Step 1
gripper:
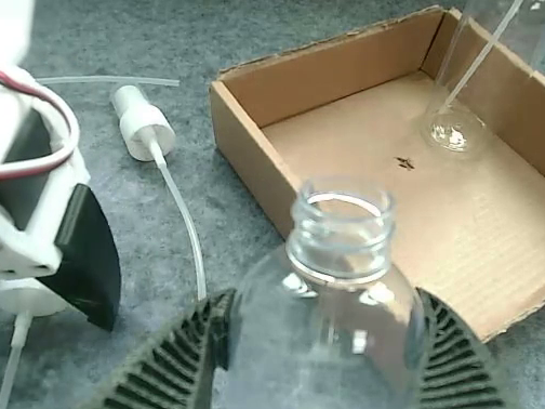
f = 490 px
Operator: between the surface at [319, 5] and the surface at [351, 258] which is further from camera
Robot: the surface at [319, 5]
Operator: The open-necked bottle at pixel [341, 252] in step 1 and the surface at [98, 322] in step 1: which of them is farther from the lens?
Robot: the surface at [98, 322] in step 1
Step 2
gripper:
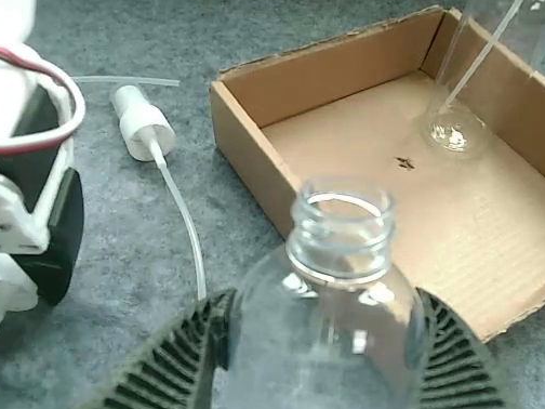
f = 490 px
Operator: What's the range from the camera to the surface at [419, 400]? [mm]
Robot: about 87 millimeters
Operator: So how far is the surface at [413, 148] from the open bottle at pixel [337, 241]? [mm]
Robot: about 189 millimeters
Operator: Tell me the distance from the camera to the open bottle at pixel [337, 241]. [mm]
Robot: about 96 millimeters
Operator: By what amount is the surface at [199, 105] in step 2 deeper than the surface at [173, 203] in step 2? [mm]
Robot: about 43 millimeters
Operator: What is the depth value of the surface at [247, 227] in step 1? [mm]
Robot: about 232 millimeters
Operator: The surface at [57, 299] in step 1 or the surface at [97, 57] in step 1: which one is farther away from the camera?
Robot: the surface at [97, 57] in step 1
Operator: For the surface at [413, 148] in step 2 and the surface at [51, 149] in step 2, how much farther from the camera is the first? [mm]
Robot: about 122 millimeters
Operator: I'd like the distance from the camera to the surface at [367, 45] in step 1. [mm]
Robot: about 270 millimeters
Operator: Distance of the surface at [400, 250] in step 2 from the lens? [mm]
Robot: about 228 millimeters
